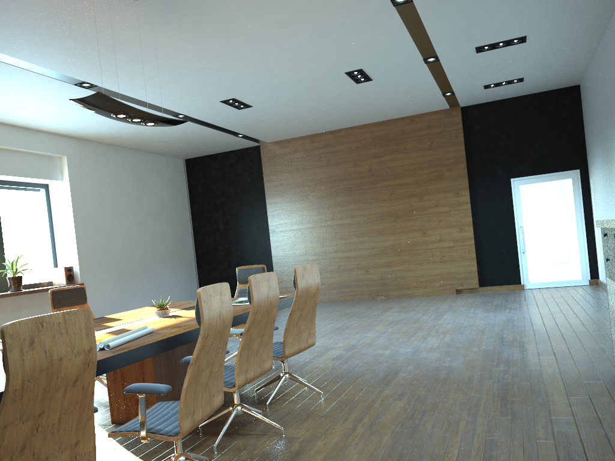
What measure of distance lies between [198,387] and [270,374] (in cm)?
278

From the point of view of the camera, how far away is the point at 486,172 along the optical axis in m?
10.5

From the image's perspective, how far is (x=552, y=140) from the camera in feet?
32.9

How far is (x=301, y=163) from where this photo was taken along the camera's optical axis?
11779 mm

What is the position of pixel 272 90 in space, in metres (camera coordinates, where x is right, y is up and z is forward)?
(-0.54, 2.53, 8.18)

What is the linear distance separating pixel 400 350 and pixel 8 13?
203 inches

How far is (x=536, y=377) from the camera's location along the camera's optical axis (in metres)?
4.38

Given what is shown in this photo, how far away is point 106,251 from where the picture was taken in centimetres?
1023

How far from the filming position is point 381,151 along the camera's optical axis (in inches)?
438

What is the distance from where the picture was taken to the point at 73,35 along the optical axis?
18.1 ft

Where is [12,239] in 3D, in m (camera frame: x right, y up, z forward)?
(-4.96, 0.27, 8.95)

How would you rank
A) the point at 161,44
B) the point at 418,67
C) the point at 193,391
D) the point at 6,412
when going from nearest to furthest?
the point at 6,412
the point at 193,391
the point at 161,44
the point at 418,67

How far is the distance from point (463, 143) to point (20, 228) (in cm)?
831

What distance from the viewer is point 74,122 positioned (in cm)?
872

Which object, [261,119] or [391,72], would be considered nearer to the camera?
[391,72]

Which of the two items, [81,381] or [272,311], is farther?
[272,311]

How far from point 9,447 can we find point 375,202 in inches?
387

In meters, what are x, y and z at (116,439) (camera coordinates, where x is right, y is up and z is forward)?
(-1.41, -1.37, 3.94)

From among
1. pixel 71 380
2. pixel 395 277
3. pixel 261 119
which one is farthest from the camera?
pixel 395 277

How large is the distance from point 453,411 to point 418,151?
25.8 feet

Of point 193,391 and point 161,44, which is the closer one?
point 193,391

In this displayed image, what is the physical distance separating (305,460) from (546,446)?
1.38 meters

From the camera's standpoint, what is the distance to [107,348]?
10.2 ft
